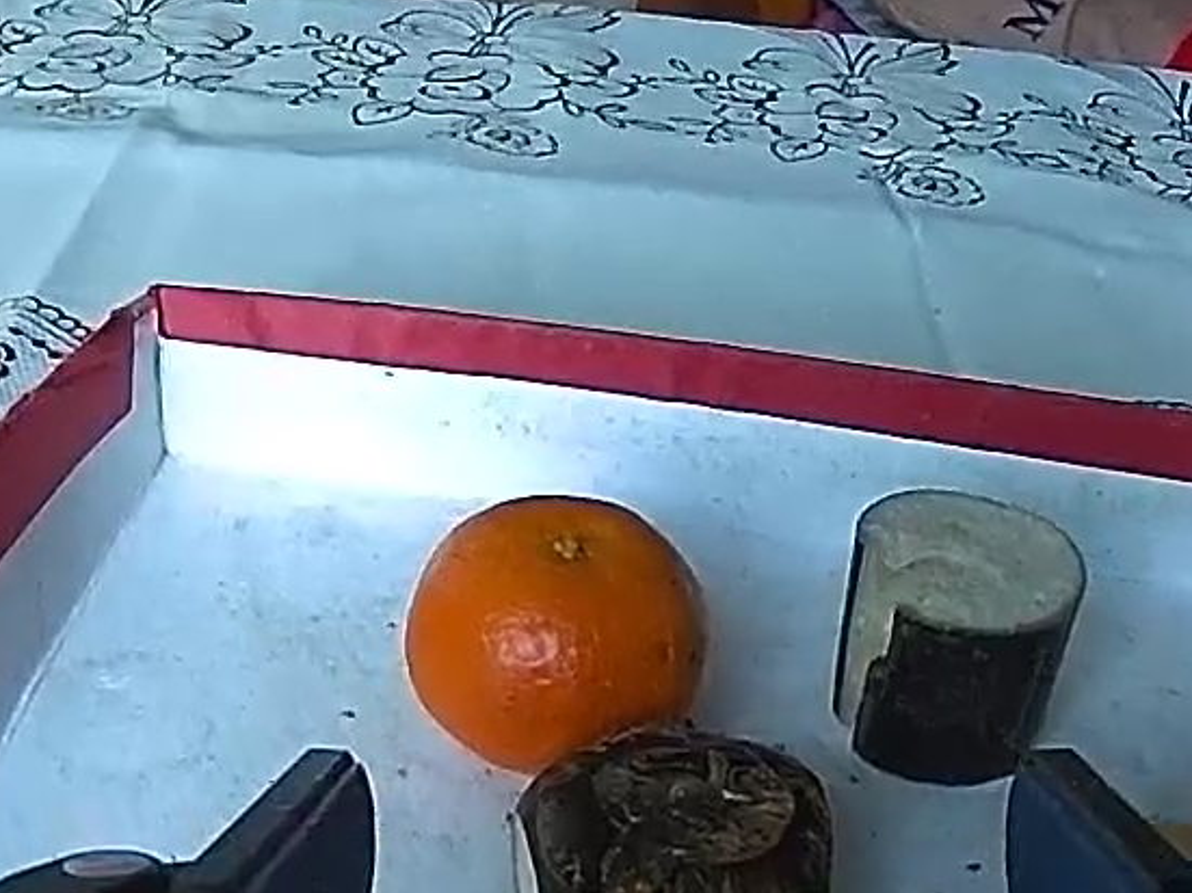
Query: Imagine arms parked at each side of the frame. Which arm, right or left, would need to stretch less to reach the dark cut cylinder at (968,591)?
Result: right
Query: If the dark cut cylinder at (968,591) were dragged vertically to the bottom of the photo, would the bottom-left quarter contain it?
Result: no
